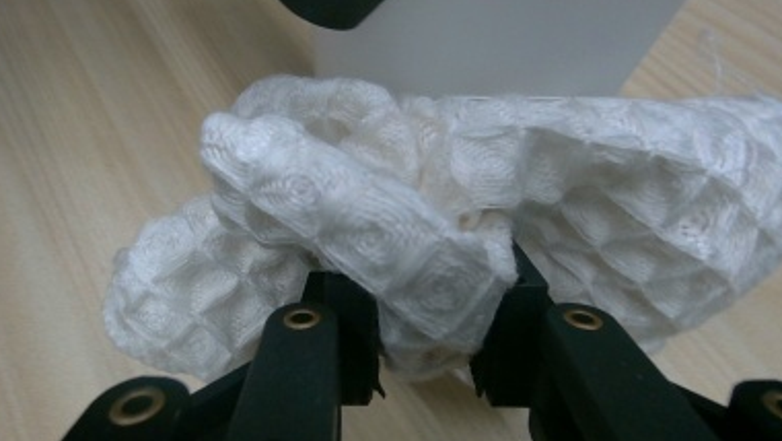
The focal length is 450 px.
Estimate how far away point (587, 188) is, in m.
0.08
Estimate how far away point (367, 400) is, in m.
0.08
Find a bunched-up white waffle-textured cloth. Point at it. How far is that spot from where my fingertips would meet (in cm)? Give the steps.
Where the fingertips would meet: at (411, 244), depth ≈ 11.2 cm
Bunched-up white waffle-textured cloth: at (455, 227), depth ≈ 7.0 cm
Forward = object depth - fingertip depth = 7.0 - 11.2 = -4.2 cm
Right of the fingertips ≈ 0.4 cm
Down from the fingertips ≈ -0.5 cm
Distance = √(forward² + right² + down²) = √((-4.2)² + 0.4² + (-0.5)²) = 4.2 cm
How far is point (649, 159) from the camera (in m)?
0.07
